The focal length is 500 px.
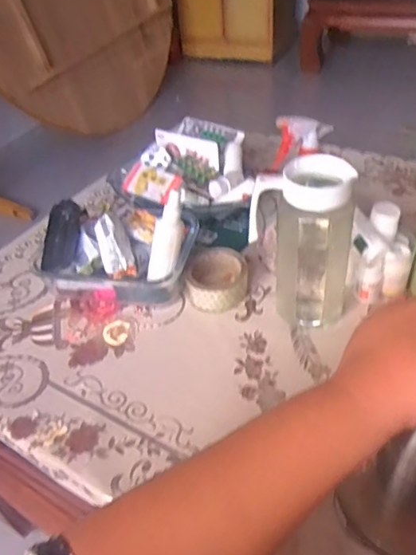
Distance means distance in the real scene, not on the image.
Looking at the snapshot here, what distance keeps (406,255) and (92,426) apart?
435mm

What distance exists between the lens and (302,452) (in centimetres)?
30.8

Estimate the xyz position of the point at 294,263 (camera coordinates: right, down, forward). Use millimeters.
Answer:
(102, -16, 588)

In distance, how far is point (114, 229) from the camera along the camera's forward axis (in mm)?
670

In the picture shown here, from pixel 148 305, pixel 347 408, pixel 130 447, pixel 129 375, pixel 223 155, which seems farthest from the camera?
pixel 223 155

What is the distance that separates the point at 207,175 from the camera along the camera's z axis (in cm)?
79.4

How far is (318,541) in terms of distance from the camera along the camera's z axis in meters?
0.448

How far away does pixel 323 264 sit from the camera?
1.936ft

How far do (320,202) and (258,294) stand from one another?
7.93 inches

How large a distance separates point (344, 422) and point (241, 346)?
318mm

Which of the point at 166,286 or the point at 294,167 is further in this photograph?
the point at 166,286

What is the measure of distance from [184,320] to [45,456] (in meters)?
0.239

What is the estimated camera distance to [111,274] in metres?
0.680

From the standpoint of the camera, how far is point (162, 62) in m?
2.477

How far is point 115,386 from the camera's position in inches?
23.69

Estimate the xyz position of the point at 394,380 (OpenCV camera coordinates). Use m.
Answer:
(0.119, 0.066, 0.318)

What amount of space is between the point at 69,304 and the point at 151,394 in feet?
0.694

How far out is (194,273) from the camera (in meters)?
0.708

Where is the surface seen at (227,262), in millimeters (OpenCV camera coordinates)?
(28, -21, 725)

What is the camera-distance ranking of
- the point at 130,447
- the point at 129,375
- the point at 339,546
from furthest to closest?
the point at 129,375, the point at 130,447, the point at 339,546

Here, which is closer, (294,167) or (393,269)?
(294,167)

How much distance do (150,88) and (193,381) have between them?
2.112 meters

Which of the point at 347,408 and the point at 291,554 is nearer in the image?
the point at 347,408
